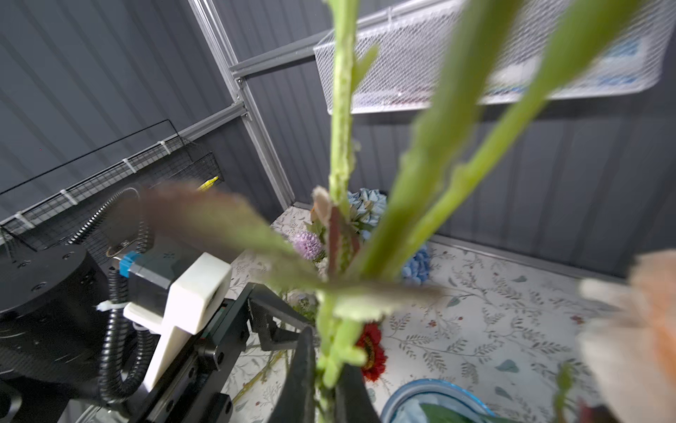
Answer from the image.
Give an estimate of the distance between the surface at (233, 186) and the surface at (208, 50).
About 38.0 centimeters.
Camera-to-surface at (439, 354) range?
Depth: 41.1 centimeters.
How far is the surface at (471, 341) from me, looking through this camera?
Around 41.0 centimeters.
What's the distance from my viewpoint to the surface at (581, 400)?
Around 32.1 centimeters.
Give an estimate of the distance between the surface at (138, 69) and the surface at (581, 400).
The distance is about 100.8 centimeters.
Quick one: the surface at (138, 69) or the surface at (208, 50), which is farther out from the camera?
The surface at (208, 50), I'd say.
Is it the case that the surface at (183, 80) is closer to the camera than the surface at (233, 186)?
Yes.
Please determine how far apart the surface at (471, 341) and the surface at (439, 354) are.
It comes to 5.9 centimeters.
